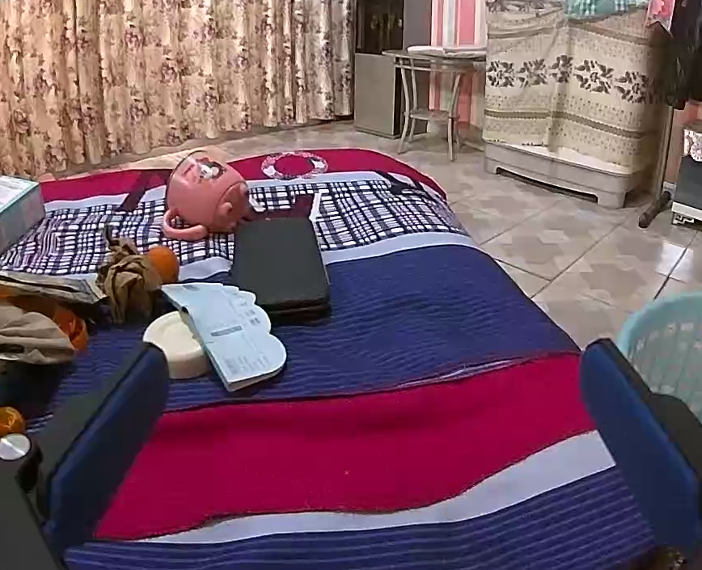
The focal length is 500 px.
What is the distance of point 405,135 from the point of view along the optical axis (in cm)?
282.8

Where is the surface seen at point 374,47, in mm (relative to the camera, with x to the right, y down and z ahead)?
(138, -1423, 2760)

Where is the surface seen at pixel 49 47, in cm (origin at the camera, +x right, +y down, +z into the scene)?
(-147.7, -106.3, 187.5)

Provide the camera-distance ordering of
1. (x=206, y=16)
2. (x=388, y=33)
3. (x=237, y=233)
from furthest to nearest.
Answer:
(x=388, y=33) > (x=206, y=16) > (x=237, y=233)

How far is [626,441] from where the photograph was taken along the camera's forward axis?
79mm

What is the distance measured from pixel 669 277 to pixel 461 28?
1942 millimetres

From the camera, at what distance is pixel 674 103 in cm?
146.9

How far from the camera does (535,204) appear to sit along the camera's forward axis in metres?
1.946

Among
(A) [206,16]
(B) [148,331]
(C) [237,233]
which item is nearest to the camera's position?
(B) [148,331]

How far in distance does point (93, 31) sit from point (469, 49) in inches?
77.88

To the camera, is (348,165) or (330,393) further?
(348,165)

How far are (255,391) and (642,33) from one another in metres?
1.938

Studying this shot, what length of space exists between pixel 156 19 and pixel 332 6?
113.6 cm

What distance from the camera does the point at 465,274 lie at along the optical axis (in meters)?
0.433

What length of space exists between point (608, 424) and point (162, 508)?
0.739 feet

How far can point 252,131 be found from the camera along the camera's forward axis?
2.850 m

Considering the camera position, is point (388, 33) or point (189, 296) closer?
point (189, 296)

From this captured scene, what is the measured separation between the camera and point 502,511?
0.775 feet

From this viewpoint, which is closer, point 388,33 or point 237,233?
point 237,233

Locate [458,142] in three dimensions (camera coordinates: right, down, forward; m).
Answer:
(0.605, -0.792, 2.681)

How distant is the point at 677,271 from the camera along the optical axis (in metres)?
1.426

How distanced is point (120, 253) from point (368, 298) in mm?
213

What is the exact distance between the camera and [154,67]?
7.561ft
